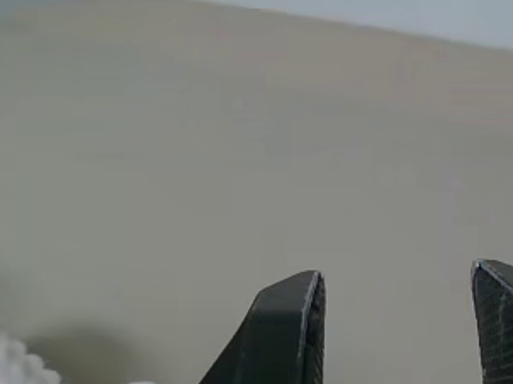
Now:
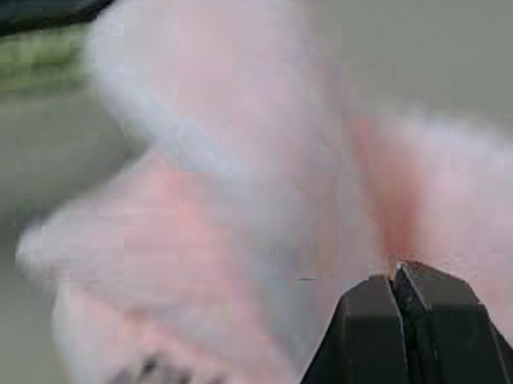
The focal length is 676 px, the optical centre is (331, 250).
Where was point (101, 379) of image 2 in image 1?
out of view
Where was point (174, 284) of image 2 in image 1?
out of view
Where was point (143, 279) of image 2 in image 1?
out of view
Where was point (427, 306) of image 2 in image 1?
on the gripper
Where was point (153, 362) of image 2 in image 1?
out of view
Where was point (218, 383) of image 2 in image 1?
out of view
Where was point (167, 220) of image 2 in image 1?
out of view
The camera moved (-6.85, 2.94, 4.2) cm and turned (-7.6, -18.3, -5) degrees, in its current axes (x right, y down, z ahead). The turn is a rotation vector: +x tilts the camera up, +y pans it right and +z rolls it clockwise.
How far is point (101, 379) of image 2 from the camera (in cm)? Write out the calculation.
Same point in image 1: out of view, so can't triangulate
Estimated depth ≈ 14.8 cm
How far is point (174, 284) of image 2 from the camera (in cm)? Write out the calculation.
Same point in image 1: out of view, so can't triangulate
Estimated depth ≈ 14.7 cm
